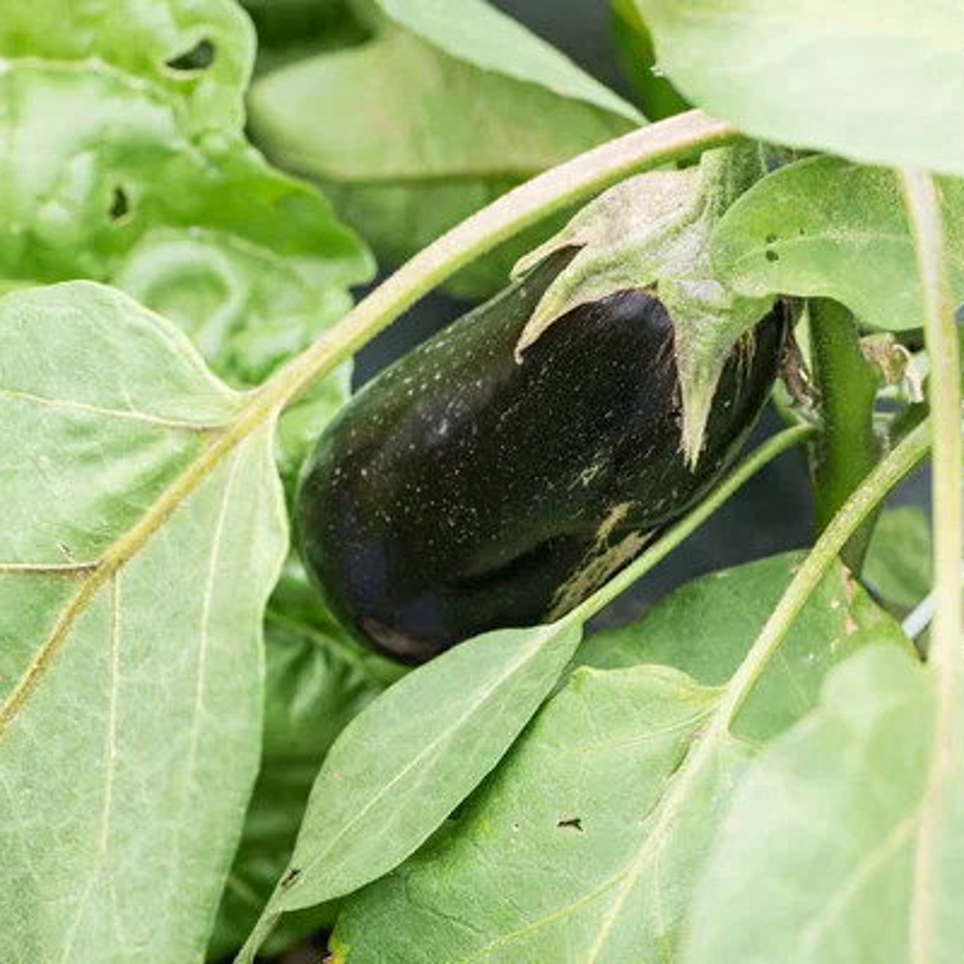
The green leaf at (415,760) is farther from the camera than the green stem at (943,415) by 3.2 in.
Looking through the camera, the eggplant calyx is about 23.1 in away.
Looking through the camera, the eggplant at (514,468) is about 24.6 in away.
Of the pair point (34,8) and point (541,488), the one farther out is point (34,8).
